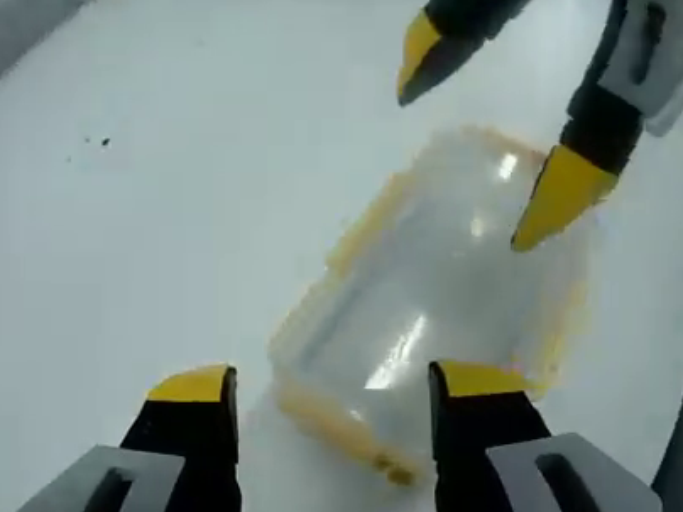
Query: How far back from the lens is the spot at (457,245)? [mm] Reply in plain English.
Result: The camera sees the spot at (457,245) at a depth of 243 mm.
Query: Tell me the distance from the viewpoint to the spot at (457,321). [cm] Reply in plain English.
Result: Seen from the camera, the spot at (457,321) lies at a depth of 22.2 cm.
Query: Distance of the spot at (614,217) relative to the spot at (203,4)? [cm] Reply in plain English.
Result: The Euclidean distance from the spot at (203,4) to the spot at (614,217) measures 61.0 cm.
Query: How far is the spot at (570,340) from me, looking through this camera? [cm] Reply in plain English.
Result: Seen from the camera, the spot at (570,340) lies at a depth of 20.7 cm.
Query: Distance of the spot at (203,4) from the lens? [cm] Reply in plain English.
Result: From the lens, the spot at (203,4) is about 43.0 cm away.
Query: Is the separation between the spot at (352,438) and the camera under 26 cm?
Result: yes
